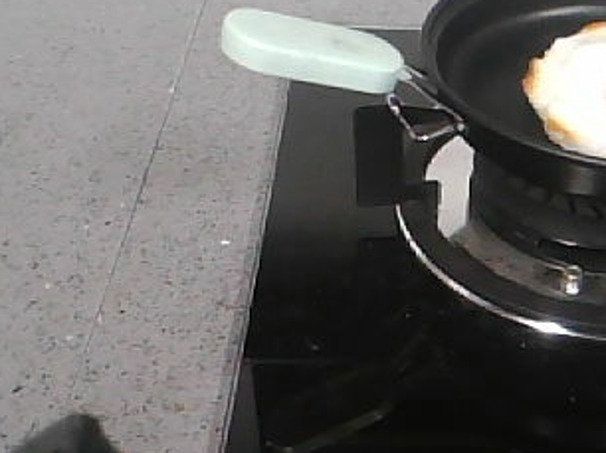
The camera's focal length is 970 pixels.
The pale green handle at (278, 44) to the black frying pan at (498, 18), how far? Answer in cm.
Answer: 14.2
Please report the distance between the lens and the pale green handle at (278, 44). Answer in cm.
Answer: 32.6
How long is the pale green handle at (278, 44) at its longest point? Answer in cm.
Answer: 6.4
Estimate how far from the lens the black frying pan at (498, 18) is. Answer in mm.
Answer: 436
